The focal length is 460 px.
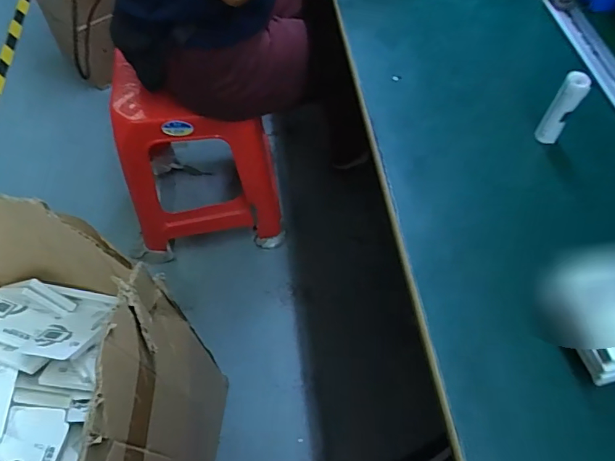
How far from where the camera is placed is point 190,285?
47.65 inches

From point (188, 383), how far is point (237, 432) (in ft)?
1.377

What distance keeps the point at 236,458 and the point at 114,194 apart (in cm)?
73.5

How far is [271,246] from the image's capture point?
1.236 meters

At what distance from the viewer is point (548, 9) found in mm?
658

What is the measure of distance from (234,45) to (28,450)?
687 mm

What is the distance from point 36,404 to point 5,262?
0.756ft

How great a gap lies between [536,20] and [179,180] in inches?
39.26

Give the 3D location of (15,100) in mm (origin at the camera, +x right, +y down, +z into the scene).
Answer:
(-939, -417, 1477)

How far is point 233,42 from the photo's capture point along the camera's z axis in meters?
0.756

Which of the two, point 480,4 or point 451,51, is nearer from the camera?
point 451,51

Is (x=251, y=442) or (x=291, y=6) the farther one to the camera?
(x=251, y=442)

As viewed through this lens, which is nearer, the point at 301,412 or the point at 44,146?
the point at 301,412

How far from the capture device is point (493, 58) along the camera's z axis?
0.641 m

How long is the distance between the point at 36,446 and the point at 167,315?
0.855 feet

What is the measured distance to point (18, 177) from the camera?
131.4cm

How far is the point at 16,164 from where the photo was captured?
134.6 cm

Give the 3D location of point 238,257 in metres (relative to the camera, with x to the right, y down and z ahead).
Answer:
(-0.184, 0.073, 1.211)

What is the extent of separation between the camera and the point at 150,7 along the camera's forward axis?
27.18 inches

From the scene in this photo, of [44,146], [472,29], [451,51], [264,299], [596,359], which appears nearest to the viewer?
[596,359]

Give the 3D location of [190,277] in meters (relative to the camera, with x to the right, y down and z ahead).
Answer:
(-0.310, 0.124, 1.209)

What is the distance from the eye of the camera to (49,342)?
2.230ft

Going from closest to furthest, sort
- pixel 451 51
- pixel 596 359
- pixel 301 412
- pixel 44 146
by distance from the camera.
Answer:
pixel 596 359 < pixel 451 51 < pixel 301 412 < pixel 44 146
